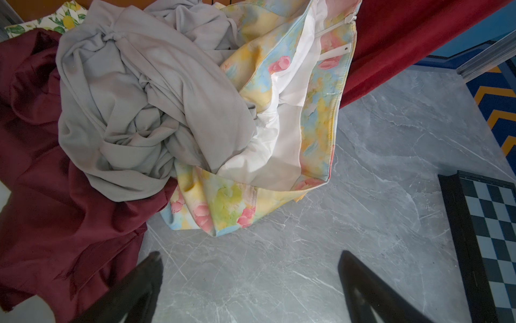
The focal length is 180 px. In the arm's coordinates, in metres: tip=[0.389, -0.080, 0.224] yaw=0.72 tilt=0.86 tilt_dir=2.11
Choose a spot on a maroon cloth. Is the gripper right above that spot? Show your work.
Maroon cloth: pixel (72, 236)
Where the gripper would land: (224, 244)
Error right in the picture ~ -0.150 m
Error up in the picture ~ 0.013 m
Picture right, in the arm's axes = (cos(yaw), sin(yaw)) = (cos(0.72), sin(0.72)) = (0.752, 0.659)
Picture up, in the arm's axes = (-sin(yaw), cos(yaw)) = (-0.659, 0.752)
Move = error right * picture right + error up * picture up = -0.150 * (0.752, 0.659) + 0.013 * (-0.659, 0.752) = (-0.121, -0.089) m
Goal = tip + move = (0.389, -0.080) + (-0.121, -0.089) = (0.268, -0.169) m
Distance to move = sqrt((-0.121)**2 + (-0.089)**2) = 0.150 m
Lined up (within 0.02 m)? 0.150 >= 0.02, so no
